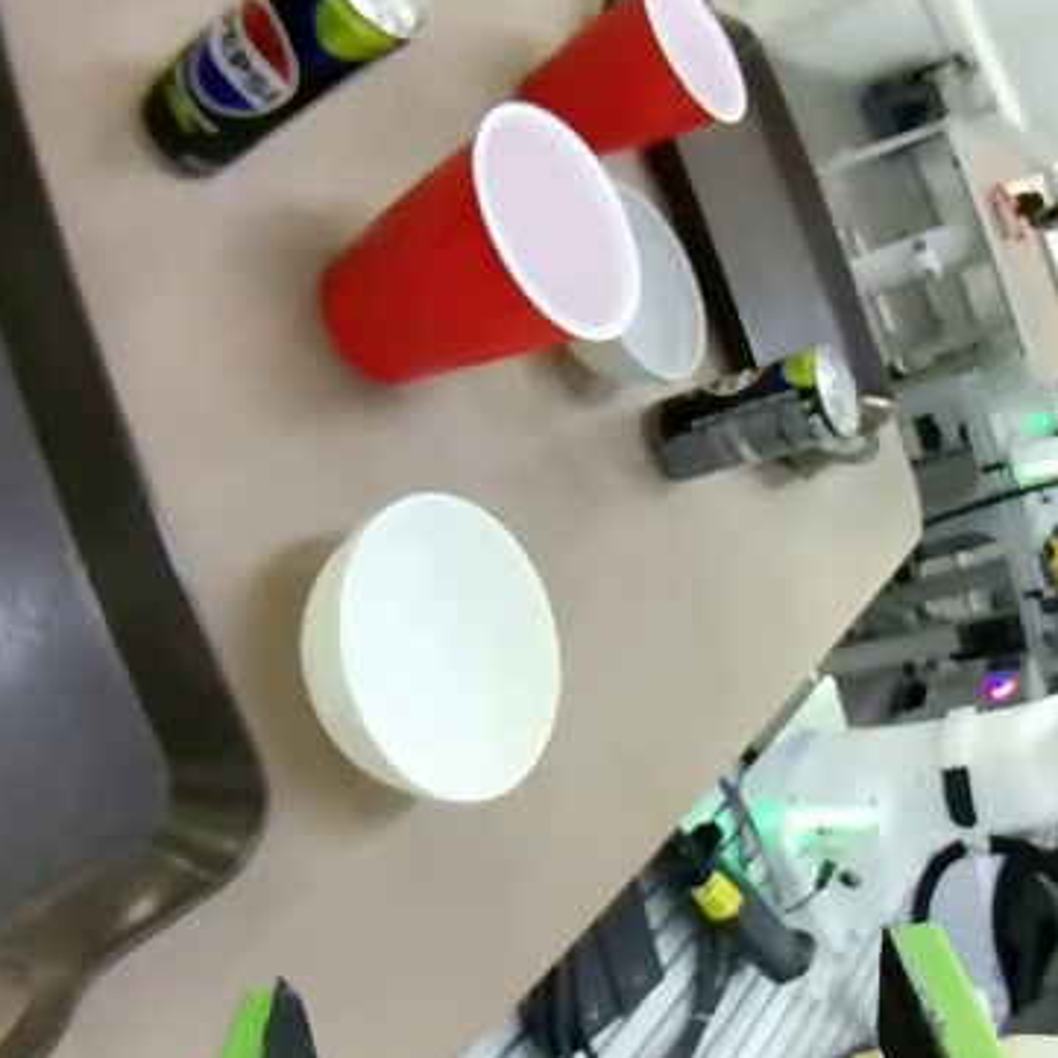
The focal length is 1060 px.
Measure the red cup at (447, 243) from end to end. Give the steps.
Real span ~ 12.3 cm
Edge pixels: (329, 268), (622, 208)
Apparent span = sqrt((622 - 329)**2 + (268 - 208)**2) = 299 px
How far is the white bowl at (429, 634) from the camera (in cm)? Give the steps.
Real span ~ 10.8 cm
Edge pixels: (430, 493), (430, 795)
Apparent span = 795 - 493 = 302 px
Depth = focal length * real span / apparent span = 1060 * 10.8 / 302 = 37.9 cm
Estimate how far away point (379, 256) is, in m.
0.396
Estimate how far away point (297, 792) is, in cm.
36.7
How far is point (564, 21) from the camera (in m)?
0.650
